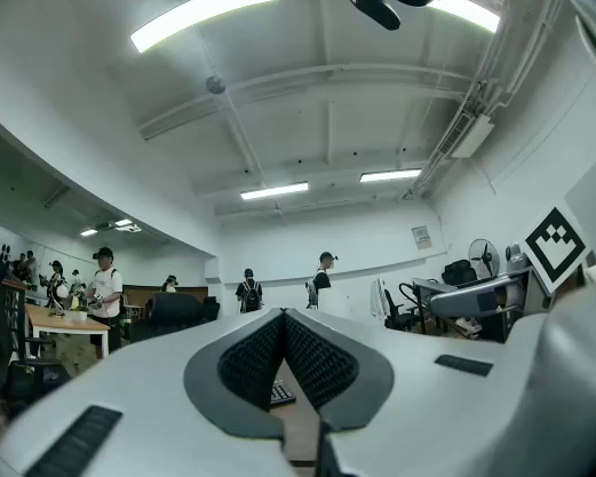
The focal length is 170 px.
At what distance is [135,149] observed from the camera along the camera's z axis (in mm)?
1735

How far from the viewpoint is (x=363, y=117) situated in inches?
93.27

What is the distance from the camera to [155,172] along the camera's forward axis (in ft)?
7.19

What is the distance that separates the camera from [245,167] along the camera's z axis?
3.16m

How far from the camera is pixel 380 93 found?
6.356 ft

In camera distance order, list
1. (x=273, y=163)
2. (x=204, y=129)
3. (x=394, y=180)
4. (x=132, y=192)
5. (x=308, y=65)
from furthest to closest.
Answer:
(x=394, y=180) → (x=273, y=163) → (x=204, y=129) → (x=132, y=192) → (x=308, y=65)

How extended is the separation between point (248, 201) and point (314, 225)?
1766 millimetres

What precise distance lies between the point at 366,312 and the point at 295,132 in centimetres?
405.6

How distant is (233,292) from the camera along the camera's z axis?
13.543ft

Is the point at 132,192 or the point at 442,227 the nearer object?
the point at 132,192

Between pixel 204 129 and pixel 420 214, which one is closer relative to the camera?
pixel 204 129

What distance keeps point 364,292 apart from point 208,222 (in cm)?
409.2

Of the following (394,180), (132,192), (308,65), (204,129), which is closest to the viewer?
(308,65)

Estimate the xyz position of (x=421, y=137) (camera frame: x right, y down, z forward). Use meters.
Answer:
(2.595, -2.018, 2.812)

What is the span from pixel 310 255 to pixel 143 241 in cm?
550.6

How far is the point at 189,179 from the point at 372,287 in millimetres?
4210

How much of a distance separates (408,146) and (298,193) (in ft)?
8.98

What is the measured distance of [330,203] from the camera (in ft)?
13.52

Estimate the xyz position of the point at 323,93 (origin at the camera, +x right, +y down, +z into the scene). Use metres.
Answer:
(0.367, -1.945, 1.858)

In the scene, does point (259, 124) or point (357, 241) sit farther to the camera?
point (357, 241)

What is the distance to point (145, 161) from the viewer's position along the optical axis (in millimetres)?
1973

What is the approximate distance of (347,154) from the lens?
3186 millimetres

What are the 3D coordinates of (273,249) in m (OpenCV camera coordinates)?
(-0.600, 0.292, 4.290)
